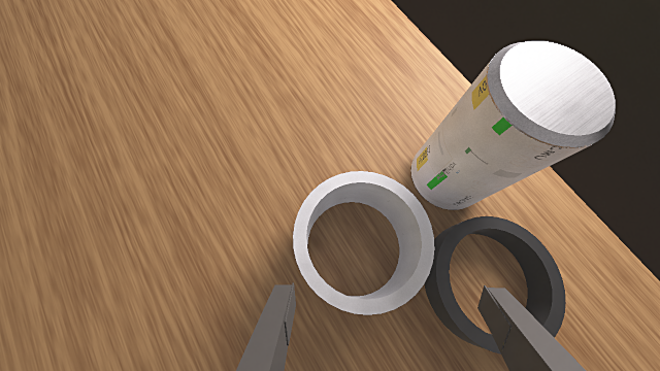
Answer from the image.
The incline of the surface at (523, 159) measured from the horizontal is 90°.
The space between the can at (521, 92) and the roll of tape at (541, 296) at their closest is 1.1 cm.
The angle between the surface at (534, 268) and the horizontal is 90°.
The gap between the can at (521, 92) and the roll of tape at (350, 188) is 2.8 cm.
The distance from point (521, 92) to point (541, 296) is 16.2 cm.
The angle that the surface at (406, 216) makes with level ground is 90°.
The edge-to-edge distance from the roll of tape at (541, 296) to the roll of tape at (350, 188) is 1.2 cm.
